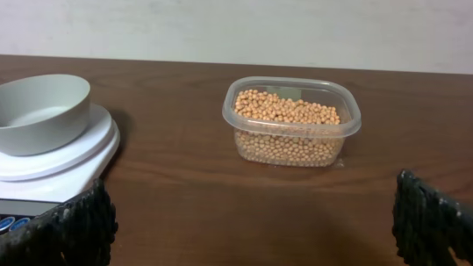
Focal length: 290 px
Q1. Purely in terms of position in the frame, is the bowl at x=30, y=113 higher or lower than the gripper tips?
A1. Higher.

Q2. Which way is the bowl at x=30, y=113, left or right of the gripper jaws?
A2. Left.

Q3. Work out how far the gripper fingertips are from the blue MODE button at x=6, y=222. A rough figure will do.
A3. 28 cm.

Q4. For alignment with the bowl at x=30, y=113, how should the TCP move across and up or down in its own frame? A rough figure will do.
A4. 28 cm to the left / 9 cm down.

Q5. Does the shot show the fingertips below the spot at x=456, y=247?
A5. No.

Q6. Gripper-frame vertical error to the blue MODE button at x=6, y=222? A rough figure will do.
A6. 13 cm down.

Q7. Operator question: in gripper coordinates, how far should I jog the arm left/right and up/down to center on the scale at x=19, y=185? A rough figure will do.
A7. 23 cm to the left / 12 cm down.

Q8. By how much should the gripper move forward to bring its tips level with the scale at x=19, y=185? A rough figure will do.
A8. 16 cm.

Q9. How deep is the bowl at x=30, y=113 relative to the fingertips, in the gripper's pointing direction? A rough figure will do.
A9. 25 cm.

